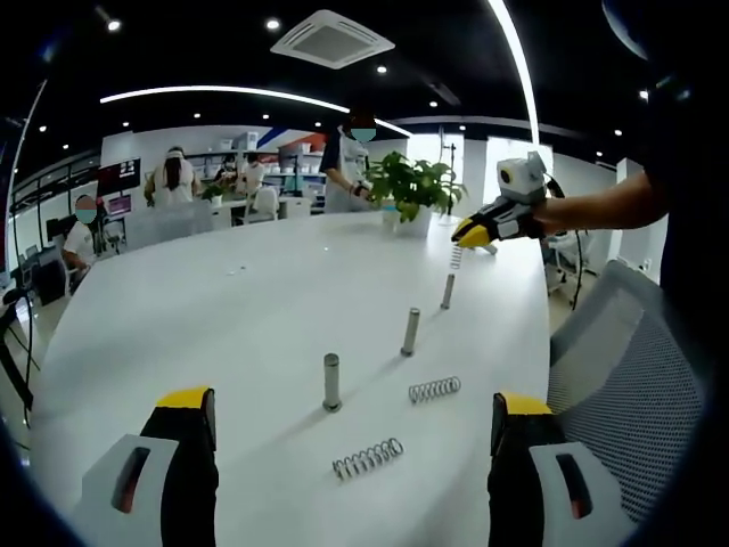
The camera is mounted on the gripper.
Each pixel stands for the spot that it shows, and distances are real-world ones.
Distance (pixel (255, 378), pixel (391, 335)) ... 17 centimeters
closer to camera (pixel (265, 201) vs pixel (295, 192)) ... Pixel (265, 201)
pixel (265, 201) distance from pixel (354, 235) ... 213 centimeters
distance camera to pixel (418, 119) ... 473 centimeters
